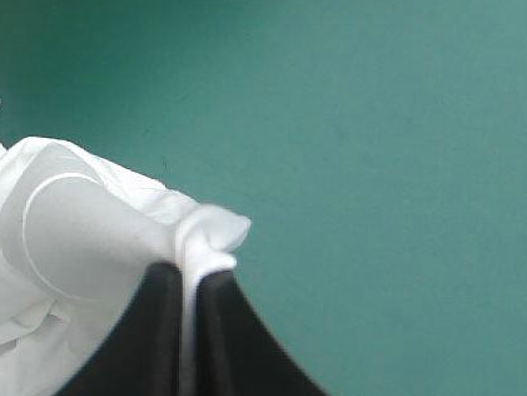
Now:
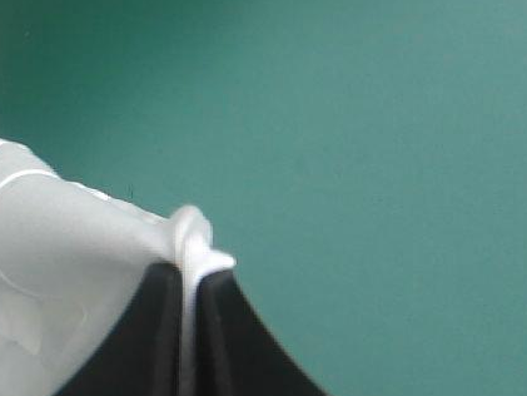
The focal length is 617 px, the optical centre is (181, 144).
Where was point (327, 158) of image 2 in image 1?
[370, 129]
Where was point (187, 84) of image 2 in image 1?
[221, 54]
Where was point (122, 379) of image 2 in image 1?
on the gripper
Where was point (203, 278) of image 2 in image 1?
on the gripper
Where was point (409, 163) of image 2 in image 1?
[459, 133]
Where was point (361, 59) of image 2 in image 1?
[406, 24]
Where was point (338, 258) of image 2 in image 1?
[382, 233]
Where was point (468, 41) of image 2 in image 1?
[523, 3]
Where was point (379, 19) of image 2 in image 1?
out of view
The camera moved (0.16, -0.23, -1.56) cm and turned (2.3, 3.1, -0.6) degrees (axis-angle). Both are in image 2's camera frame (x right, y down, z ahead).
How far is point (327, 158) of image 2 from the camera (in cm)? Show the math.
Same point in image 1: (370, 129)
Lens distortion: small
Without the rotation = (370, 129) rotated by (-2.3, -3.1, 0.6) degrees = (334, 156)
Shift in x = 334 - 327 = 7 px, too small to triangulate
Depth ≈ 48.4 cm
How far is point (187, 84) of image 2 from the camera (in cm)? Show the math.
Same point in image 1: (221, 54)
Lens distortion: small
Without the rotation = (221, 54) rotated by (-2.3, -3.1, 0.6) degrees = (188, 80)
Shift in y = 80 - 84 = -4 px, too small to triangulate
Depth ≈ 49.9 cm
